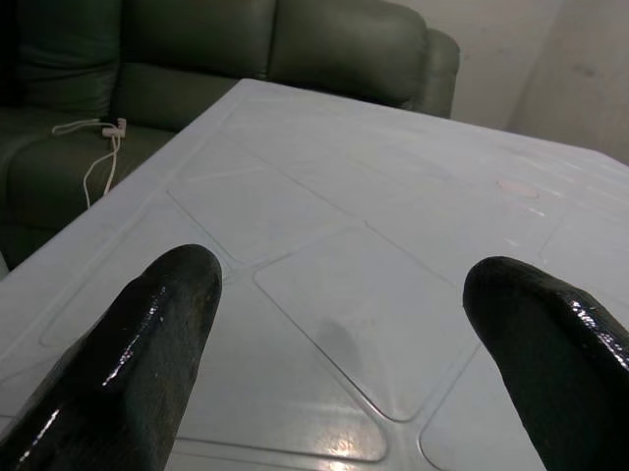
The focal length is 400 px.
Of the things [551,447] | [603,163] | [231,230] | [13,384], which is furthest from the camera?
[603,163]

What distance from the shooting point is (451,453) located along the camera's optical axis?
0.14 m

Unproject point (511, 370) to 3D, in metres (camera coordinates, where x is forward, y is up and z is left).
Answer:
(0.085, -0.029, -0.041)

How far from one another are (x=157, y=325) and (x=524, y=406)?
73 millimetres

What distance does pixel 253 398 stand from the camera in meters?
0.15

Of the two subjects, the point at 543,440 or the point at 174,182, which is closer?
the point at 543,440

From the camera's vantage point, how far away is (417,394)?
166 mm

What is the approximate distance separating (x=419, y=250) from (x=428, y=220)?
5.9 cm

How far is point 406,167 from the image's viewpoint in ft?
1.49

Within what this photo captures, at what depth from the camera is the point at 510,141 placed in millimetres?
739

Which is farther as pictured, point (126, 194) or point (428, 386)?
point (126, 194)

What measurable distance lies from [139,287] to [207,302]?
0.070 feet

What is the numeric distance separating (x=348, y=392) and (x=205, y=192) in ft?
0.62

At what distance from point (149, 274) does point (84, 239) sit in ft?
0.53

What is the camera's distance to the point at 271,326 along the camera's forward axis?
18.4cm

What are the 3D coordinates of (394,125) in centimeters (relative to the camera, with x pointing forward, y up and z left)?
(66.0, 18.5, -12.4)

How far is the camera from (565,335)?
68 millimetres

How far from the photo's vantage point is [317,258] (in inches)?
9.62

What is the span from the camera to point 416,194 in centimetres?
38.1

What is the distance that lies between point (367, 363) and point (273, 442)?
0.06m

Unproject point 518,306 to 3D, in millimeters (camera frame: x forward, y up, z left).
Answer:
(81, -14, -41)

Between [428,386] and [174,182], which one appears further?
[174,182]

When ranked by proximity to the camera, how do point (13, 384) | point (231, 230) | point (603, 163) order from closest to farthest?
point (13, 384), point (231, 230), point (603, 163)
